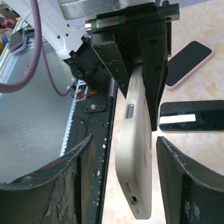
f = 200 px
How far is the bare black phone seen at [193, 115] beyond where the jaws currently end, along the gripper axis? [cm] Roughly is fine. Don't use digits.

Twenty centimetres.

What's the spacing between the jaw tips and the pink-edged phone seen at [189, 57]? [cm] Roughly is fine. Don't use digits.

Forty-four centimetres.

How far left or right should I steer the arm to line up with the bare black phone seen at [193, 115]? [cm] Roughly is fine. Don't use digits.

Right fourteen centimetres.

